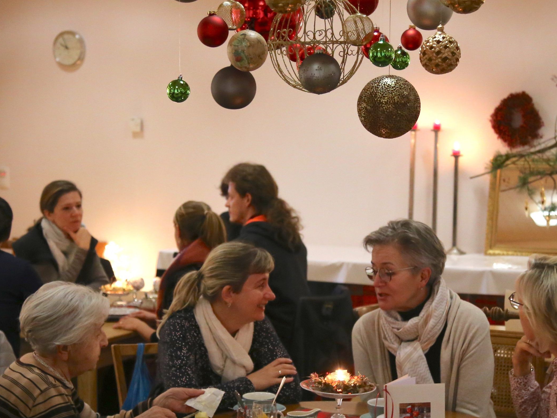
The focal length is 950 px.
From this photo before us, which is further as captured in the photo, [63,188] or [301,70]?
[63,188]

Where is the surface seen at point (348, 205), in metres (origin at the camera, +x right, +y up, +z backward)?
(0.55, 0.03, -7.47)

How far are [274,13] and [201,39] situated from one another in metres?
0.31

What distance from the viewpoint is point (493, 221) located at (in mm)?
6889

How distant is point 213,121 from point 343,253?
1670 mm

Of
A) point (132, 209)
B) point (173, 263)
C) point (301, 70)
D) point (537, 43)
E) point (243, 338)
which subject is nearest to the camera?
point (301, 70)

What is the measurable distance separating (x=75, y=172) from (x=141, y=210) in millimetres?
740

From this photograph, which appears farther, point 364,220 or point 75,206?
point 364,220

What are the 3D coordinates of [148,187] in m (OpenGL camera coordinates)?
(-1.11, 0.18, -8.14)

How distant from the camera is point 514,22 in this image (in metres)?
6.88

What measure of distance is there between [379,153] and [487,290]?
1.55 meters

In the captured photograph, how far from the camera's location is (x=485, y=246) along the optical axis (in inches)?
274

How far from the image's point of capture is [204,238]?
4.42m

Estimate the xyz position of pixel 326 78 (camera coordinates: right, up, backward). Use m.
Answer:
(0.14, 0.37, -2.68)

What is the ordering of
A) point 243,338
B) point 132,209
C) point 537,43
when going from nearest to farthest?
point 243,338
point 537,43
point 132,209

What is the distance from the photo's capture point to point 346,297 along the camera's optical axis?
4.08 metres

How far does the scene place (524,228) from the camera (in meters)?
6.82

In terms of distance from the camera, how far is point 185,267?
434 cm

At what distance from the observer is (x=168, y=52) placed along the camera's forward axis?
7.96 meters

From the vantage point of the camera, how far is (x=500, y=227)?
22.6 ft

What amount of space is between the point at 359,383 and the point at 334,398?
102 mm

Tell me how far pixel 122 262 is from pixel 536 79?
11.9ft

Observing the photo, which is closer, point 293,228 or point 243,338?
point 243,338
